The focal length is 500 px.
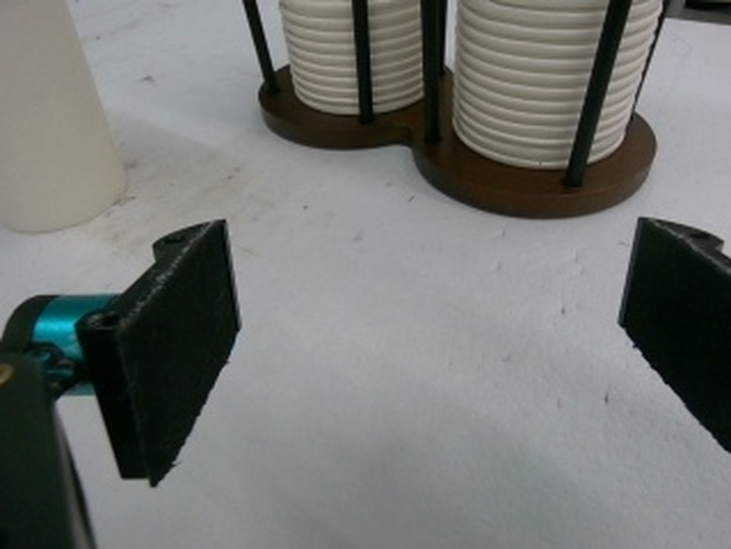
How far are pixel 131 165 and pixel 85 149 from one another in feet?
0.152

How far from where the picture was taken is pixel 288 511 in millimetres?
121

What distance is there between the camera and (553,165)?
0.193 m

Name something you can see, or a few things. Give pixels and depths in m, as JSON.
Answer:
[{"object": "cup", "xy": [14, 113], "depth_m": 0.178}, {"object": "holder", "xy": [544, 181], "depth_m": 0.190}]

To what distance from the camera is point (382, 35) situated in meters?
0.219

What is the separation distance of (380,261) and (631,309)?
0.095 meters

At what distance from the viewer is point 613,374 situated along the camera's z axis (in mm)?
139

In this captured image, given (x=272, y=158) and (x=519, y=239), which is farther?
(x=272, y=158)

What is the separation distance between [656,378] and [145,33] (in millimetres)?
432

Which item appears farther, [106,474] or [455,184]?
[455,184]

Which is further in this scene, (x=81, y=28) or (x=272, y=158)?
(x=81, y=28)

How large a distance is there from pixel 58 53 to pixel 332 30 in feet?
0.347

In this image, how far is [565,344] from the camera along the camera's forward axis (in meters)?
0.148

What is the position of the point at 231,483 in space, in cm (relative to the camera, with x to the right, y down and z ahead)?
(-3.4, 5.3, 12.7)

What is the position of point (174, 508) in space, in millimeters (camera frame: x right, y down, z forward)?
(-47, 58, 124)

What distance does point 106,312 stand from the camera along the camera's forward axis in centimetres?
7.1

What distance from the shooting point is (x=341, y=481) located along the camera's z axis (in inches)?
4.92

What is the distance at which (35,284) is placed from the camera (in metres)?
0.190
